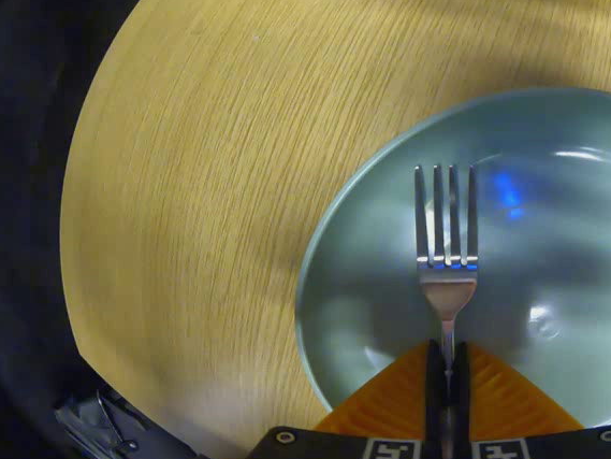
What's the length of the vector from the point at (221, 355) to the round wooden table near (238, 127)? Tell me briefly.
Straight line: 156 millimeters.
The point at (433, 141) and the point at (291, 401): how much farther off is the second one? Answer in a sentence.
It's 75 millimeters farther away.
How far from the point at (304, 104) is the point at (248, 30)? Tell me briefly.
Close to 83 millimeters.
i need the depth for the round wooden table near (238, 127)
Tell me briefly.
Approximately 193 millimeters.
Need depth of the point at (248, 30) from the camera. Tell me briefly.
Around 192 millimeters.
What's the range from the camera to the point at (416, 418)? Tell me briefly.
Depth: 85 millimeters.
Okay, how far behind the point at (348, 229) does the point at (221, 355) sit? Tell me briefly.
Just about 77 millimeters.
